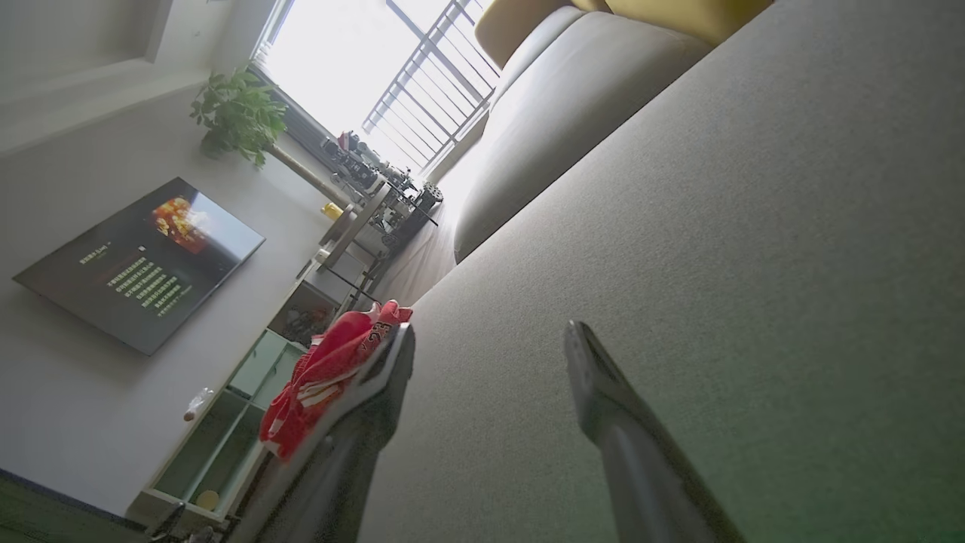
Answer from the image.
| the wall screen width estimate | 0.76 m |
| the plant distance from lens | 3.00 m |
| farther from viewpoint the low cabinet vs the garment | the low cabinet |
